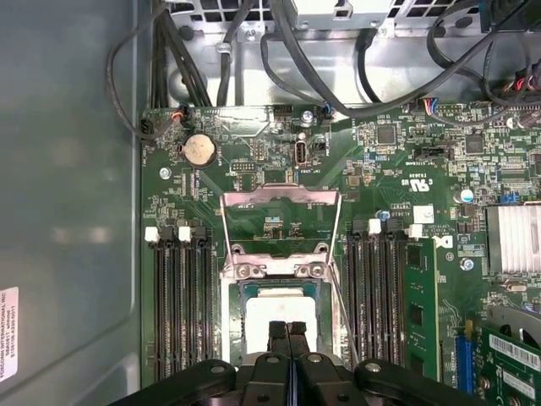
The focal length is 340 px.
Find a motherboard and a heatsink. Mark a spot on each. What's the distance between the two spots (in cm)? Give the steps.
Motherboard: at (275, 206), depth ≈ 21.8 cm
Heatsink: at (513, 224), depth ≈ 20.3 cm
Offset across the image ≈ 14.6 cm
Depth offset = 21.8 − 20.3 = 1.5 cm
Straight-line distance = √(offset across the image² + depth offset²) = √(14.6² + 1.5²) = 14.7 cm
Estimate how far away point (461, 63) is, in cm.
20.4
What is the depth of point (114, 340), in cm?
18.6
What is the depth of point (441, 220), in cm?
21.6
